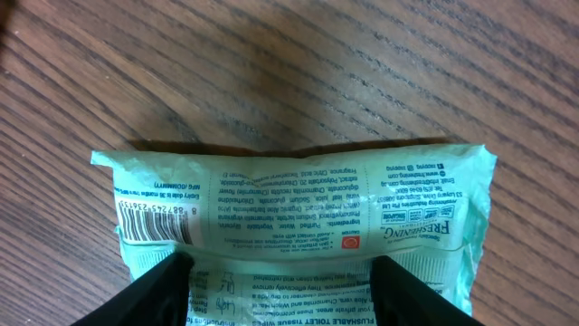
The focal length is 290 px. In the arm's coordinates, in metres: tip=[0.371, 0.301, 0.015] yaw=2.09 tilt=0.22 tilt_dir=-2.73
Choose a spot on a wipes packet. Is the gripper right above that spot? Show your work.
Wipes packet: at (298, 194)
Where the gripper would land: (286, 269)
Error right in the image ≈ 0.003 m
Error up in the image ≈ 0.028 m
Image right, in the arm's axes = (cos(yaw), sin(yaw)) = (cos(2.09), sin(2.09)) = (-0.496, 0.868)
Image up, in the arm's axes = (-sin(yaw), cos(yaw)) = (-0.868, -0.496)
Move = error right × image right + error up × image up = 0.003 × (-0.496, 0.868) + 0.028 × (-0.868, -0.496) = (-0.026, -0.011) m
New position = tip + move = (0.371, 0.301) + (-0.026, -0.011) = (0.345, 0.290) m
Length of the move = √((-0.026)² + (-0.011)²) = 0.028 m
Lined up (within 0.02 m)? 0.028 ≥ 0.02, so no
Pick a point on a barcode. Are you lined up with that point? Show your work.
Barcode: at (137, 230)
Where the gripper would land: (286, 269)
Error right in the image ≈ -0.044 m
Error up in the image ≈ 0.016 m
Image right, in the arm's axes = (cos(yaw), sin(yaw)) = (cos(2.09), sin(2.09)) = (-0.496, 0.868)
Image up, in the arm's axes = (-sin(yaw), cos(yaw)) = (-0.868, -0.496)
Move = error right × image right + error up × image up = -0.044 × (-0.496, 0.868) + 0.016 × (-0.868, -0.496) = (0.008, -0.046) m
New position = tip + move = (0.371, 0.301) + (0.008, -0.046) = (0.379, 0.255) m
Length of the move = √(0.008² + (-0.046)²) = 0.047 m
Lined up (within 0.02 m)? 0.047 ≥ 0.02, so no
